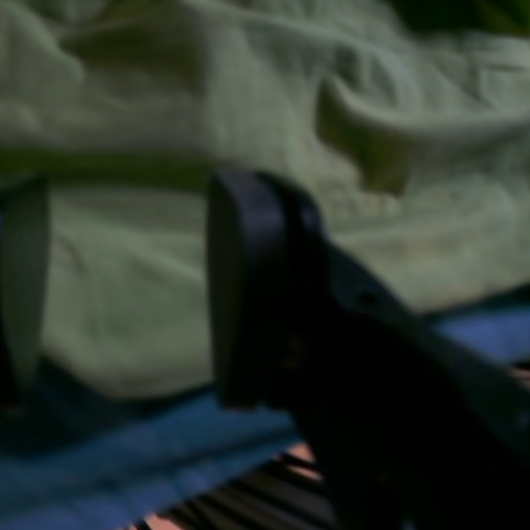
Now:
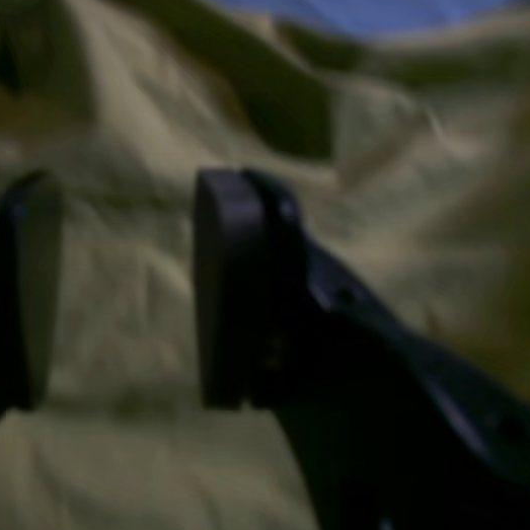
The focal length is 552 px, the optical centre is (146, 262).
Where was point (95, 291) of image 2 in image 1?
out of view
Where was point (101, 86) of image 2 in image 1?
out of view
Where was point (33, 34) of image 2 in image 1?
out of view
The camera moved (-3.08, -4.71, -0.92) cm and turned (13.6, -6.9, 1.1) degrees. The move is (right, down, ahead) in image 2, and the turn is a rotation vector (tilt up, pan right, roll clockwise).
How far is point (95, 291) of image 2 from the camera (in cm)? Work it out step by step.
In image 1: out of view, so can't triangulate
Depth by eye ~ 25.2 cm
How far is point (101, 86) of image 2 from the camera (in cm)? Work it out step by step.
In image 1: out of view, so can't triangulate
Depth by eye ~ 27.2 cm
